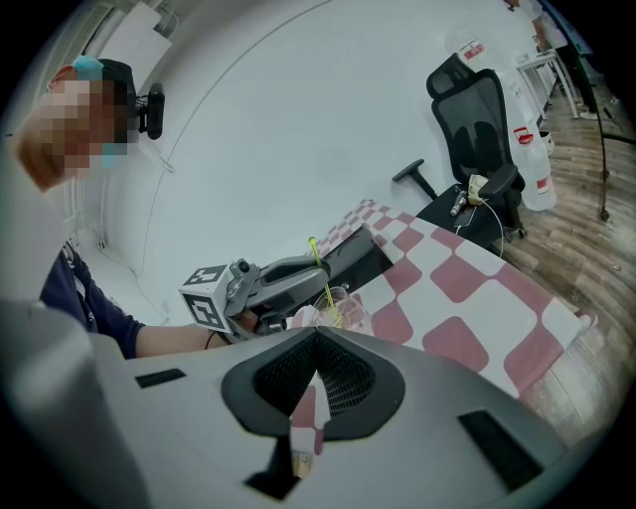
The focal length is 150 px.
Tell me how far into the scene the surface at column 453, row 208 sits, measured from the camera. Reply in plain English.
The scene depth at the surface at column 453, row 208 is 24.2 in.

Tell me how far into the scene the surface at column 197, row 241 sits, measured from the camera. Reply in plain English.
The scene depth at the surface at column 197, row 241 is 41.9 in.

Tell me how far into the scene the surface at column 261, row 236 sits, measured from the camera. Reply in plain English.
The scene depth at the surface at column 261, row 236 is 40.4 in.

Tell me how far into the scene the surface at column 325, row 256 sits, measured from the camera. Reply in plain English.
The scene depth at the surface at column 325, row 256 is 19.3 in.

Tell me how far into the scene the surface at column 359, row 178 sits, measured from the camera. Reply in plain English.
The scene depth at the surface at column 359, row 178 is 33.7 in.

